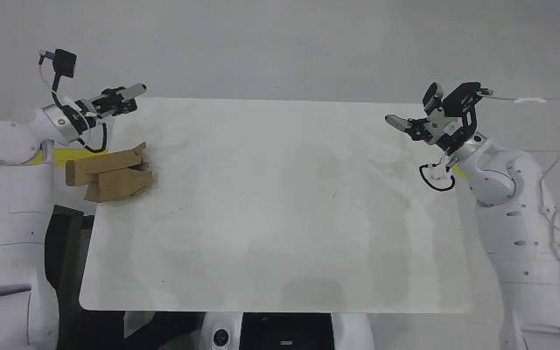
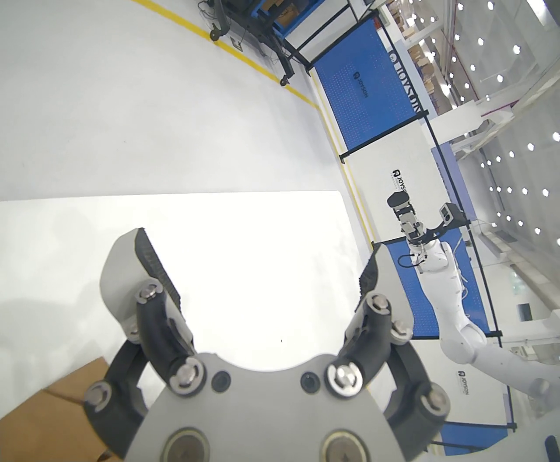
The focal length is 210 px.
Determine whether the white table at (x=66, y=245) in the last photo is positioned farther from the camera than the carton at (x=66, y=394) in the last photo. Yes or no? Yes.
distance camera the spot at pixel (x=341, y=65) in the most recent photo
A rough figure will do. Around 3.0 m.
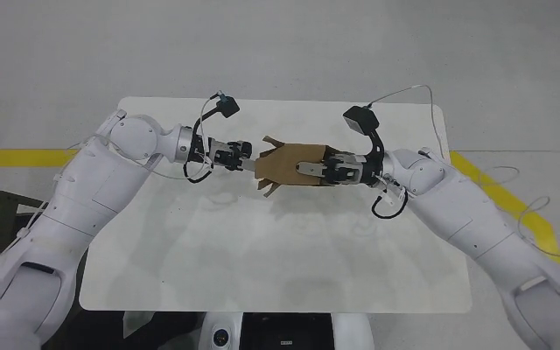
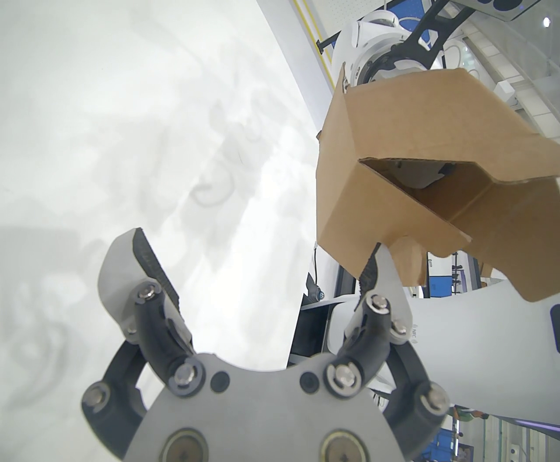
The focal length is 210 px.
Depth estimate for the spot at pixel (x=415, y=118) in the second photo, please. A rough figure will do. About 2.6 m from the camera.
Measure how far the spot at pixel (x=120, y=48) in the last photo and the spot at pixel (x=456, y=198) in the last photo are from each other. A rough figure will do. Around 0.3 m.
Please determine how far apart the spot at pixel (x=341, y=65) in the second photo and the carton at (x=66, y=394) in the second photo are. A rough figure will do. I get 4.1 m.
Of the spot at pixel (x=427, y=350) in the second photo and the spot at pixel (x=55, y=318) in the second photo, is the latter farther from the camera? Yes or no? No.
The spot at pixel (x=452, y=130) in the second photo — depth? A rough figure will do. Approximately 3.2 m.
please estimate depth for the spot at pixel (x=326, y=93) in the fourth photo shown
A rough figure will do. About 2.4 m from the camera.
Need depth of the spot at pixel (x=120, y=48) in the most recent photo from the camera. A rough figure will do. 0.2 m or so.
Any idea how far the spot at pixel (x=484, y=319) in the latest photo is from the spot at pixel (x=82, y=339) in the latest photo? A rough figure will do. Roughly 0.6 m.
